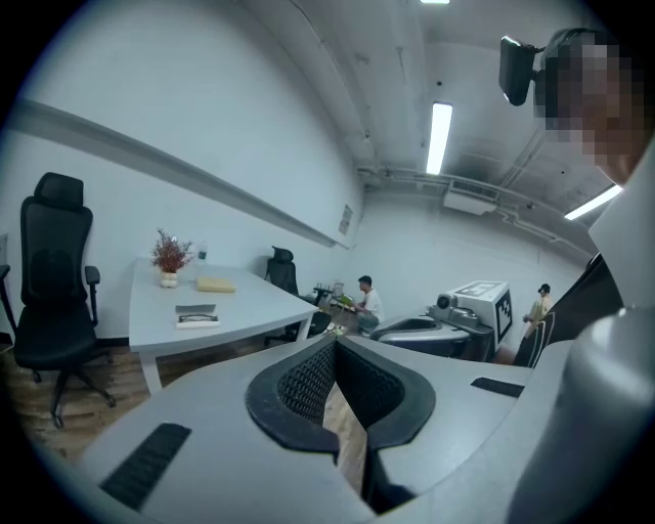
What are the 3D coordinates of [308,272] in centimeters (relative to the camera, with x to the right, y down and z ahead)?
(-38.7, 20.9, 262.7)

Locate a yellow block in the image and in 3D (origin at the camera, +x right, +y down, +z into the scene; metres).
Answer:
(216, 285), at (-0.664, 0.142, 0.772)

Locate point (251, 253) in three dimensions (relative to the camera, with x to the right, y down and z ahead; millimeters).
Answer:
(-884, -81, 1599)

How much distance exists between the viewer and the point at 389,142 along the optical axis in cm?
206.7

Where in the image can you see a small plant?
(168, 255)

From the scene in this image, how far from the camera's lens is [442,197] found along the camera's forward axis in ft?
9.137

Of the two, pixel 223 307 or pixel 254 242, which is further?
pixel 254 242

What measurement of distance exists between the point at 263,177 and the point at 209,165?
52.3 centimetres

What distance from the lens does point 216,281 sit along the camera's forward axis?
2.663 feet

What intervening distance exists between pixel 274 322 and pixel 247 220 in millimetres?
1191

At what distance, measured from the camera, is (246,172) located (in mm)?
1156

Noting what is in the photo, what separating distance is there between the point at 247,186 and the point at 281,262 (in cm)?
87.8

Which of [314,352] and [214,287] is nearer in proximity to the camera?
[314,352]

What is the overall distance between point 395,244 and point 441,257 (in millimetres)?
985

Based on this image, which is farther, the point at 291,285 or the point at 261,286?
the point at 291,285

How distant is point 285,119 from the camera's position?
1.261 m

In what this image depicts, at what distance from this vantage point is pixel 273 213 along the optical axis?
1.722 metres

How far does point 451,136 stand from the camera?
4.833 ft

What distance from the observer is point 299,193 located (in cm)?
178.5
